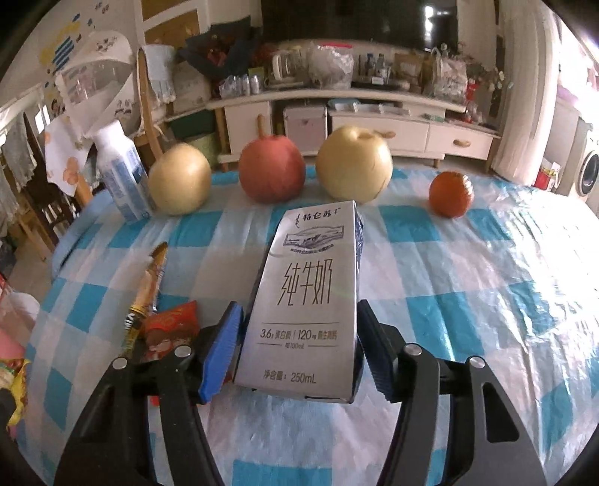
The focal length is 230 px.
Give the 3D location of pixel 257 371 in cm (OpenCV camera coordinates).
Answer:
(-2.0, 5.7, 9.3)

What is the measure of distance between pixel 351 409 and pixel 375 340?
0.201 feet

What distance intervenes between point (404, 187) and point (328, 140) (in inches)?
4.48

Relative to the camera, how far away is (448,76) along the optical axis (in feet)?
2.612

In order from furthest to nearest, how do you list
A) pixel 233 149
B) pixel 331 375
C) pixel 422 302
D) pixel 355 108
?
1. pixel 233 149
2. pixel 355 108
3. pixel 422 302
4. pixel 331 375

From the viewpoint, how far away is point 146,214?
249mm

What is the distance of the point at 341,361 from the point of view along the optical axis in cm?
8.4

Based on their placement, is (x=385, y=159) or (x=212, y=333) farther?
(x=385, y=159)

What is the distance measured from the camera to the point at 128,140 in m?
0.198

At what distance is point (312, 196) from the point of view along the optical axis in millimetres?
250

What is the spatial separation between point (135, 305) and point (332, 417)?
0.164 m

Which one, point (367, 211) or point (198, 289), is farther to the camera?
point (367, 211)

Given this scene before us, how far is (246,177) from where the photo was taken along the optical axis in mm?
224

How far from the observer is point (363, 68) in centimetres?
101.0

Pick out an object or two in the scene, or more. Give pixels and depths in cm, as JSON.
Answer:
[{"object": "red apple", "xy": [271, 170], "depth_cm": 21.1}, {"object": "silver milk carton", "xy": [305, 295], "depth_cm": 11.3}, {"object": "brown coffee stick", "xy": [150, 284], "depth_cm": 15.9}, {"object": "small orange", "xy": [451, 194], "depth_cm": 19.5}, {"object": "white bottle", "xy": [122, 176], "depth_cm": 20.0}, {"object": "red snack packet", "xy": [170, 329], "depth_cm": 12.1}]

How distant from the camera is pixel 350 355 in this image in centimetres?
8.5

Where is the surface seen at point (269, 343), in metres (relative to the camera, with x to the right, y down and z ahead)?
(-0.015, 0.045, 0.101)

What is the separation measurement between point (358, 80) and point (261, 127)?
1.900 ft
